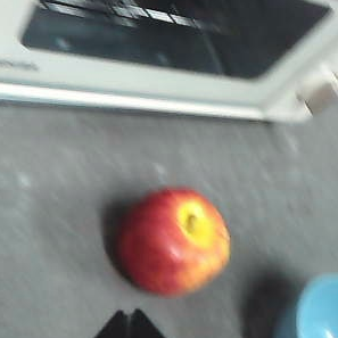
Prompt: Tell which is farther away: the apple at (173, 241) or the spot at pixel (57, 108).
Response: the spot at pixel (57, 108)

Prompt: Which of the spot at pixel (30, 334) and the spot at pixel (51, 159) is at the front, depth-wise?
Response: the spot at pixel (30, 334)

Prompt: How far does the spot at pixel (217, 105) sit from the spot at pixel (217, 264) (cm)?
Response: 18.1 cm

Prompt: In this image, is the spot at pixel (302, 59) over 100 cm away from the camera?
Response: no

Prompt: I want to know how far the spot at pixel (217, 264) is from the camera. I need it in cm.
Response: 35.2 cm

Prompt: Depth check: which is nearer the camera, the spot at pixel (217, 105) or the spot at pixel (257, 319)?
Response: the spot at pixel (257, 319)

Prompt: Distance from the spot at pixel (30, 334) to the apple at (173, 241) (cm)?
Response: 10.7 cm

